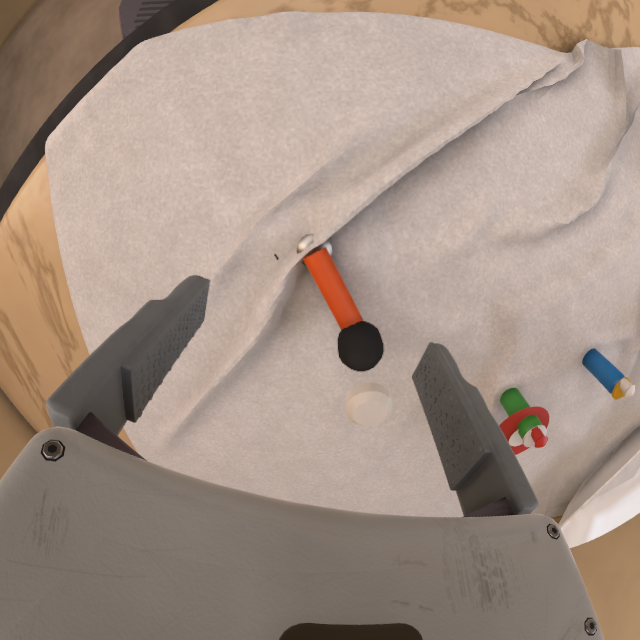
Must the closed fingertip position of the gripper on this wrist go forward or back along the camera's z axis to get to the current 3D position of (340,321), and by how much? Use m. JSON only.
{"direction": "forward", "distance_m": 0.105}

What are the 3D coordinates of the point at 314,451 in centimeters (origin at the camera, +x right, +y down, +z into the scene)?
(-0.7, 16.3, 37.7)

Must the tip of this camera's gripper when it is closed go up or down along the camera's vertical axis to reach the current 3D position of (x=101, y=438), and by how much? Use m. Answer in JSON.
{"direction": "down", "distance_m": 0.020}

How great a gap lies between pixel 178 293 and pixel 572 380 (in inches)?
16.77

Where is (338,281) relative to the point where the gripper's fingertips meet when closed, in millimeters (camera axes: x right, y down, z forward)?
(15, -35, 96)

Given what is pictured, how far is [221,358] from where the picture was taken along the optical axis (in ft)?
1.035

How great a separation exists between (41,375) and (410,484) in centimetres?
57.4

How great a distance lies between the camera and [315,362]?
31.9cm

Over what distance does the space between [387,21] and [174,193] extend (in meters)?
0.235

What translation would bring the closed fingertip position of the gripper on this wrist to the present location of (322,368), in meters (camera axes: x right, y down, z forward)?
(0.003, 0.043, 0.176)

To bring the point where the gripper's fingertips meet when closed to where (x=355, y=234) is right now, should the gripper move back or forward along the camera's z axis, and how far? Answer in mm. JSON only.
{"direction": "forward", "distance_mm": 108}

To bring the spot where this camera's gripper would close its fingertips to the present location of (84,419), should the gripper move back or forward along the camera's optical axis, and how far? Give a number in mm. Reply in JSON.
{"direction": "back", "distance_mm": 90}

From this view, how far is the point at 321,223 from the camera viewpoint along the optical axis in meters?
0.236

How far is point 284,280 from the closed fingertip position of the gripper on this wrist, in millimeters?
117

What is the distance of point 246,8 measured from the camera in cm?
17.2

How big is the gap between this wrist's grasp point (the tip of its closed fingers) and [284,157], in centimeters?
16.4

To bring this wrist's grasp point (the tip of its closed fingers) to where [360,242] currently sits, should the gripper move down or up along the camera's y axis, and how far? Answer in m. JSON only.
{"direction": "up", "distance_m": 0.069}

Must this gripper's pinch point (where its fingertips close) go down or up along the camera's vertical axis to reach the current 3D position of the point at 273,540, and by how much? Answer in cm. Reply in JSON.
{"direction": "down", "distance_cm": 2.5}

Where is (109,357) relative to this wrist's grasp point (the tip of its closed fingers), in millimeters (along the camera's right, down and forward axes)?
(-55, 4, -74)

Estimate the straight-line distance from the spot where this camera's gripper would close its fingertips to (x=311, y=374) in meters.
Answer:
0.187
